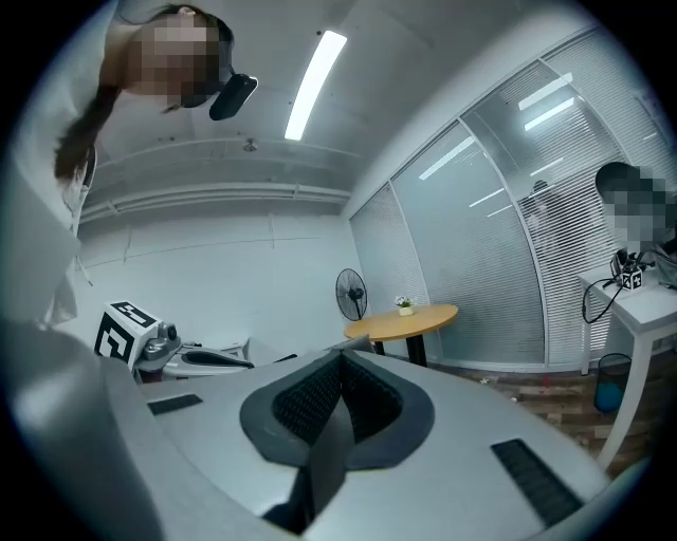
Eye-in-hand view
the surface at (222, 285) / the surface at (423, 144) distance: 3.10 meters.
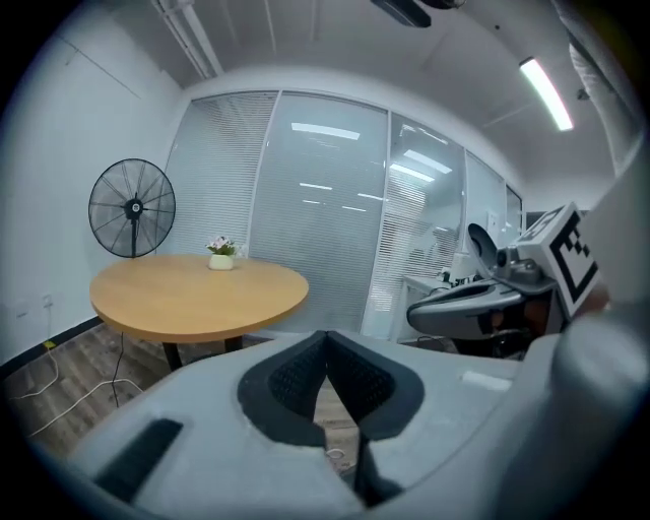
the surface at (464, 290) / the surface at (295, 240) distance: 1.17 meters.
